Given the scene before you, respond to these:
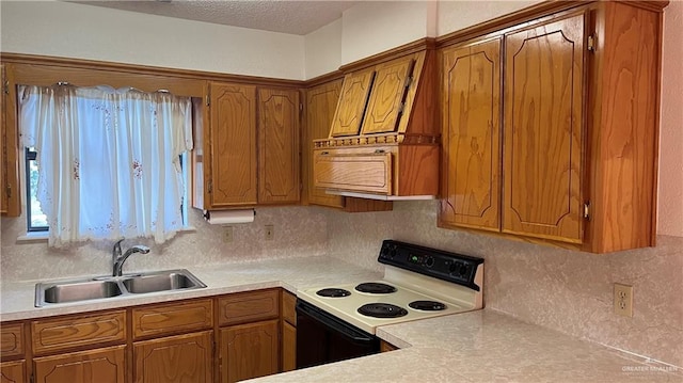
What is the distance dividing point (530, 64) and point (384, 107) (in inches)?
31.3

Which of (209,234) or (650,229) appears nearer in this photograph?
(650,229)

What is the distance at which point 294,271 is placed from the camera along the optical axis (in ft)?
11.1

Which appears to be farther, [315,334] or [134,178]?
[134,178]

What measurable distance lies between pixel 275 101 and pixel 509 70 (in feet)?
6.09

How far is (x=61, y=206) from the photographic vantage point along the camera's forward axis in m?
3.03

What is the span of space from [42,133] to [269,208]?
1.52 metres

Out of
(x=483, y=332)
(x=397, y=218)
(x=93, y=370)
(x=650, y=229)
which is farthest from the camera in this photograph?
(x=397, y=218)

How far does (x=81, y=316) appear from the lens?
2.60 m

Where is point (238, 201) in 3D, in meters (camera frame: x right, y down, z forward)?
(-0.68, 0.06, 3.36)

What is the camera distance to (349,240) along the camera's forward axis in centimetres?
365

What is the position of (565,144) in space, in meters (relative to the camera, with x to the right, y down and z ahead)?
(0.77, -0.16, 1.76)

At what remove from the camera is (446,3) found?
2.30 m

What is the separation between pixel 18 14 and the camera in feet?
9.23

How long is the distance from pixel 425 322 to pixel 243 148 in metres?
1.71

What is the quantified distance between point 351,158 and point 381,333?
92cm

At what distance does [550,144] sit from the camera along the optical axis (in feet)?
5.96

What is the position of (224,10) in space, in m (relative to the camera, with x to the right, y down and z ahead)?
(-0.69, -1.07, 3.03)

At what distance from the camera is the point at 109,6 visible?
9.90 feet

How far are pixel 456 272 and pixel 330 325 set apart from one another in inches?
26.6

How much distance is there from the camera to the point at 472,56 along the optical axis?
84.7 inches

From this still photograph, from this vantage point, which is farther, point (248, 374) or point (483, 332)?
point (248, 374)

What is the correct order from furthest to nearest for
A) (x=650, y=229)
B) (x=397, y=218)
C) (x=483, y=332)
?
1. (x=397, y=218)
2. (x=483, y=332)
3. (x=650, y=229)
